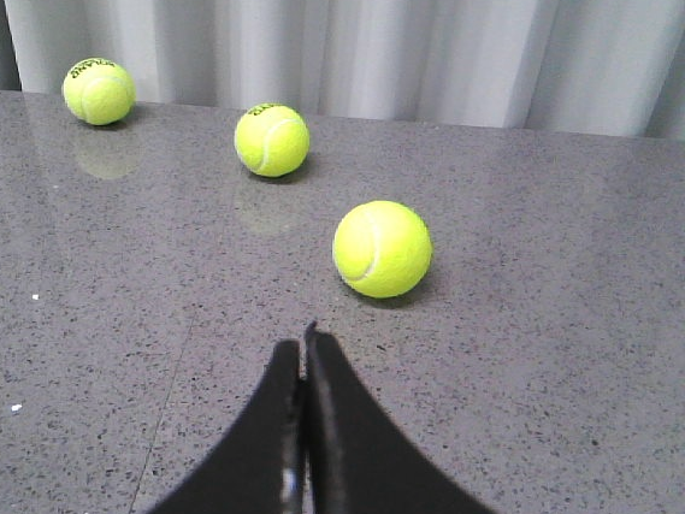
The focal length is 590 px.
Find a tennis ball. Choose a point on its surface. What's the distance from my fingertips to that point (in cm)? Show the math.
Where the fingertips would meet: pixel (311, 381), depth ≈ 11.7 cm
Tennis ball: pixel (381, 247), depth ≈ 37.8 cm
Forward = object depth − fingertip depth = 37.8 − 11.7 = 26.1 cm
Right of the fingertips ≈ 5.1 cm
Down from the fingertips ≈ -1.3 cm
Straight-line distance = √(forward² + right² + down²) = √(26.1² + 5.1² + (-1.3)²) = 26.6 cm
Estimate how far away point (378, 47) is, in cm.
63.9
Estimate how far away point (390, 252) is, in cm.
37.7
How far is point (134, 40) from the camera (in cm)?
65.8
